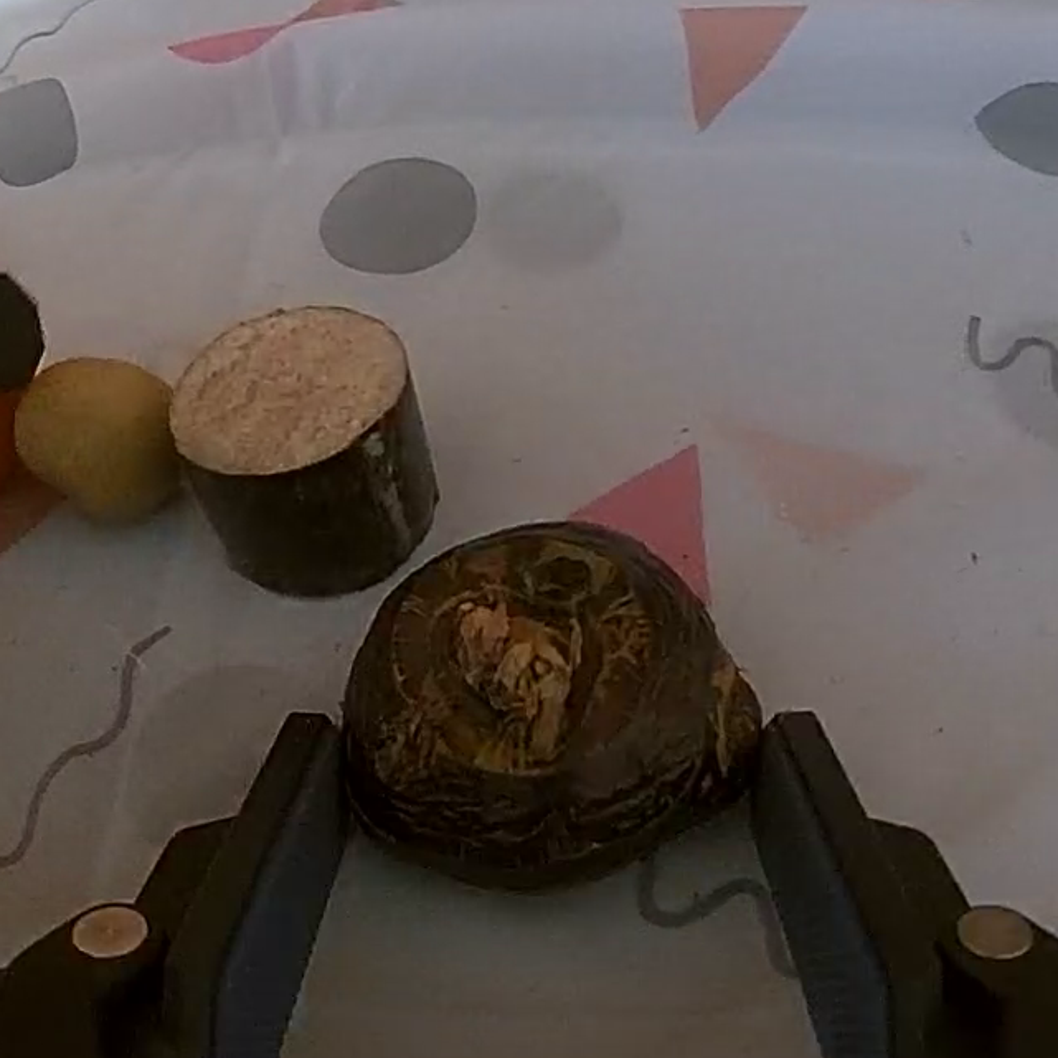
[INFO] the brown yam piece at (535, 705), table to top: 1 inch
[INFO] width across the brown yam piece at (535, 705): 2 inches
